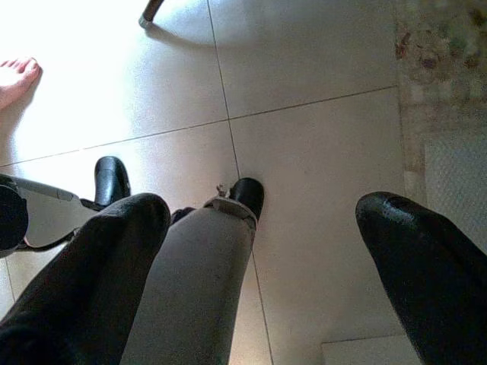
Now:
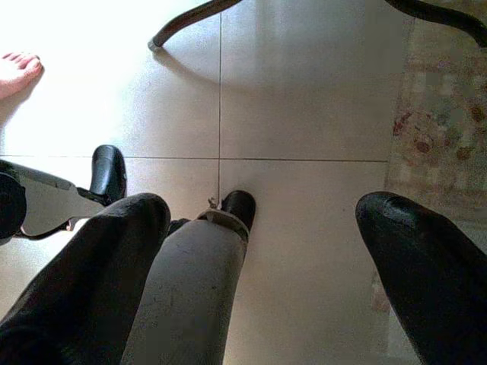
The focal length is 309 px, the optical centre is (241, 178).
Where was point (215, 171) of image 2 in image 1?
[228, 133]
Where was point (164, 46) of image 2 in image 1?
[154, 20]
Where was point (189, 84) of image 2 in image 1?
[185, 53]
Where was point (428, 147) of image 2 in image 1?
[435, 62]
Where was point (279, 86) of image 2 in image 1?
[274, 35]
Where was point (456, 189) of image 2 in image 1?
[472, 98]
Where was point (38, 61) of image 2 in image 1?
[35, 62]
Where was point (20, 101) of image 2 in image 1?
[25, 106]
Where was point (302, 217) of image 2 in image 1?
[323, 160]
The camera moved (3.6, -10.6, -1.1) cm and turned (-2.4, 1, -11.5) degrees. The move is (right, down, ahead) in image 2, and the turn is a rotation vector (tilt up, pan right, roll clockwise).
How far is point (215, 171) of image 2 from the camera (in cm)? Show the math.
Match in image 1: (228, 133)
Lens distortion: small
Corrected for the turn = (228, 133) rotated by (2.4, -1, 11.5) degrees = (233, 117)
Shift in y = 117 - 171 = -54 px
Pixels from centre = 117 - 178 = -61 px
Depth = (focal length * move down - pixels from centre * move ahead) / shift = (309 * (-10.6) - (-61) * (-1.1)) / (-54) = (-3275.4 - 67.1) / (-54) = -3342.5 / (-54) = 61.9 cm
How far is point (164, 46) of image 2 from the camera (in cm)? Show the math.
Match in image 1: (154, 20)
Lens distortion: small
Corrected for the turn = (154, 20) rotated by (2.4, -1, 11.5) degrees = (182, -13)
Shift in y = -13 - 46 = -59 px
Pixels from centre = -13 - 178 = -191 px
Depth = (focal length * move down - pixels from centre * move ahead) / shift = (309 * (-10.6) - (-191) * (-1.1)) / (-59) = (-3275.4 - 210.1) / (-59) = -3485.5 / (-59) = 59.1 cm
